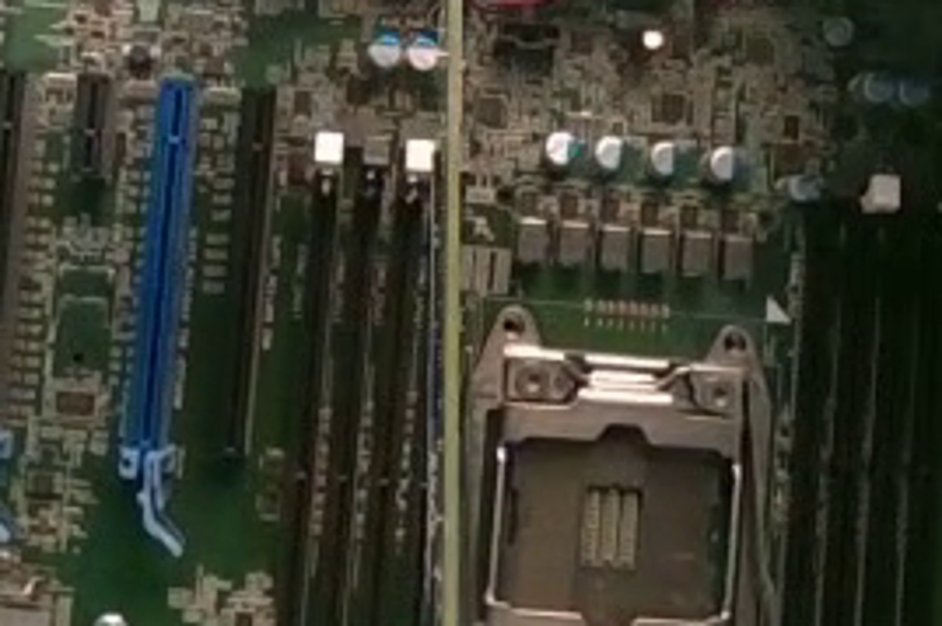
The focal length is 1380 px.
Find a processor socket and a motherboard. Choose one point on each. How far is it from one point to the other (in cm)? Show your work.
Processor socket: at (621, 456), depth ≈ 34.2 cm
Motherboard: at (85, 264), depth ≈ 34.5 cm
Difference in the image plane ≈ 14.2 cm
Depth difference = 34.5 - 34.2 = 0.3 cm
Total distance = sqrt(difference in the image plane^2 + depth difference^2) = sqrt(14.2^2 + 0.3^2) = 14.2 cm
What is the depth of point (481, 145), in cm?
35.0
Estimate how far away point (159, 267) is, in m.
0.338
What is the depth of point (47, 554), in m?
0.339
